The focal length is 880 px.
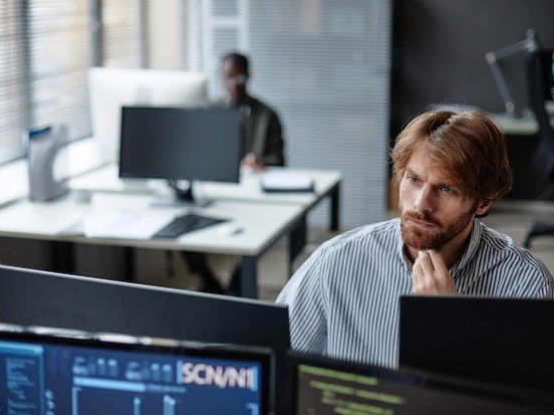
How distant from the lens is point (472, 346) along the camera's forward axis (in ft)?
4.01

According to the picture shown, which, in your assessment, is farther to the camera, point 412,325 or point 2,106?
point 2,106

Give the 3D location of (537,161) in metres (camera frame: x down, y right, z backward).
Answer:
(-0.29, 1.66, -5.65)

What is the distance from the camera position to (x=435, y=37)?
6.41 meters

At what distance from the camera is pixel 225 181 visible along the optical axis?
149 inches

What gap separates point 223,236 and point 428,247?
1.64 m

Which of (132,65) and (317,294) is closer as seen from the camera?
(317,294)

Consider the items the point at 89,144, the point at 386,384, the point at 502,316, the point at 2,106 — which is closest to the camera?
the point at 386,384

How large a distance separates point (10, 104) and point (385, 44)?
2.59 metres

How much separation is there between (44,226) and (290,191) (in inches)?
44.1

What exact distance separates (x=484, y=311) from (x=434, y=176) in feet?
2.28

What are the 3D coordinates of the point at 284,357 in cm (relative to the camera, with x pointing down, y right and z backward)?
(18, 1, -107)

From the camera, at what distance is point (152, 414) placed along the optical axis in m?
1.16

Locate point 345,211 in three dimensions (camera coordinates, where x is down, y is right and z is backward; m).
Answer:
(0.03, 0.48, -6.15)

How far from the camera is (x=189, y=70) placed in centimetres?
640

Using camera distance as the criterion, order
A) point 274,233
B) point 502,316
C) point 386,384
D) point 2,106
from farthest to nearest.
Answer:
point 2,106 > point 274,233 > point 502,316 > point 386,384

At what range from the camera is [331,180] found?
434 cm

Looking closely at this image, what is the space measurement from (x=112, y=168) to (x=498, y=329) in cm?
350

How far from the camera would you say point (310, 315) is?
1.97 metres

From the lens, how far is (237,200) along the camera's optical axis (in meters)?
3.97

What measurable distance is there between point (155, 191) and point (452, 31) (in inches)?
125

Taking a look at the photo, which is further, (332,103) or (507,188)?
(332,103)

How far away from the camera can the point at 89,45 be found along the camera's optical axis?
509 centimetres
